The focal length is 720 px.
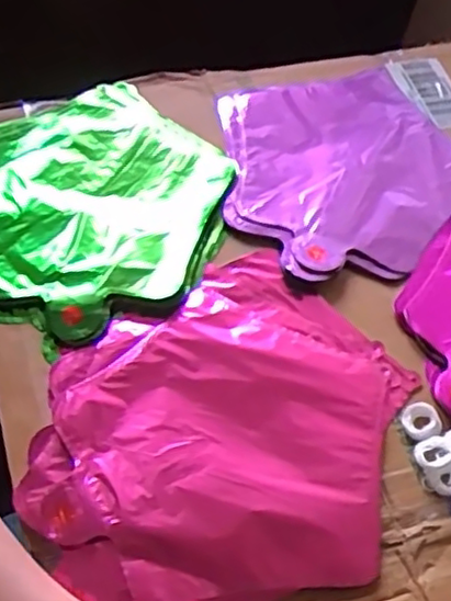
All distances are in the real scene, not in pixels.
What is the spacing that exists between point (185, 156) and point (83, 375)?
9.21 inches

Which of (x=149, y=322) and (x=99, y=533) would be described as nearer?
(x=99, y=533)

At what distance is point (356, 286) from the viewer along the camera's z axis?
62.1 centimetres

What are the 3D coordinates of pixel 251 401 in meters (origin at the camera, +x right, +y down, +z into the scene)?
(0.020, 0.077, 0.544)

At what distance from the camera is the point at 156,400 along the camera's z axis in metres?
0.534

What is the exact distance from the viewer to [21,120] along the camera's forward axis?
0.692 metres

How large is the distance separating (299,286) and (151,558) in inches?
10.05

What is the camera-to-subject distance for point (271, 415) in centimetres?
53.7

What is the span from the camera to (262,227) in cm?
63.6

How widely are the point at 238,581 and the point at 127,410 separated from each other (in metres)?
0.144

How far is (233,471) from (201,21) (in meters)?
0.794

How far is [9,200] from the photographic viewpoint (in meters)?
0.636

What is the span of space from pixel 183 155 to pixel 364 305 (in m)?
0.212

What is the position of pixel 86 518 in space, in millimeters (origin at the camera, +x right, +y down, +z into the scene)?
(-93, 146, 475)

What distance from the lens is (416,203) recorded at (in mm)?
677

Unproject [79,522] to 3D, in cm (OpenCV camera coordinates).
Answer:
(-9.7, 14.8, 47.4)

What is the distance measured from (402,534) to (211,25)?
84.4cm

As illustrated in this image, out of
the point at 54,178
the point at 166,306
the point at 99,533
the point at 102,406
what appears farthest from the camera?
the point at 54,178

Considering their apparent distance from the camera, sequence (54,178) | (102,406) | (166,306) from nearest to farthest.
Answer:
1. (102,406)
2. (166,306)
3. (54,178)

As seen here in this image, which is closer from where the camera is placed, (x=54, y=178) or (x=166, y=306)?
(x=166, y=306)

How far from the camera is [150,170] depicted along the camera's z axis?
25.80 inches

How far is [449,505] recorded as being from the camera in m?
0.521
